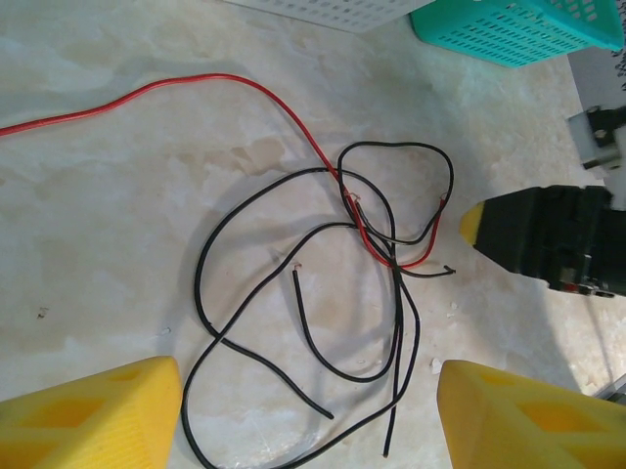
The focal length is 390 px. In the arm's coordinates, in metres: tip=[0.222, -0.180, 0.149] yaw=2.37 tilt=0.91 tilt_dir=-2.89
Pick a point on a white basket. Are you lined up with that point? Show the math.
White basket: at (346, 15)
Where the gripper would land if it went straight down: (163, 361)
Error right in the image ~ 0.098 m
Error up in the image ~ 0.256 m
Image right, in the arm's axes = (cos(yaw), sin(yaw)) = (cos(2.37), sin(2.37)) = (-0.717, 0.697)
Image up, in the arm's axes = (-sin(yaw), cos(yaw)) = (-0.697, -0.717)
Move = error right * image right + error up * image up = 0.098 * (-0.717, 0.697) + 0.256 * (-0.697, -0.717) = (-0.249, -0.115) m
Target = tip + move = (0.222, -0.180) + (-0.249, -0.115) = (-0.027, -0.295) m
Distance to move = sqrt((-0.249)**2 + (-0.115)**2) = 0.274 m
Lined up (within 0.02 m)? 0.274 >= 0.02, so no
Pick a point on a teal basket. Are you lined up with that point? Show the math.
Teal basket: at (507, 33)
Where the gripper would land if it went straight down: (163, 361)
Error right in the image ~ 0.270 m
Error up in the image ~ 0.303 m
Image right, in the arm's axes = (cos(yaw), sin(yaw)) = (cos(2.37), sin(2.37)) = (-0.717, 0.697)
Image up, in the arm's axes = (-sin(yaw), cos(yaw)) = (-0.697, -0.717)
Move = error right * image right + error up * image up = 0.270 * (-0.717, 0.697) + 0.303 * (-0.697, -0.717) = (-0.405, -0.029) m
Target = tip + move = (0.222, -0.180) + (-0.405, -0.029) = (-0.183, -0.209) m
Distance to move = sqrt((-0.405)**2 + (-0.029)**2) = 0.406 m
Lined up (within 0.02 m)? 0.406 >= 0.02, so no
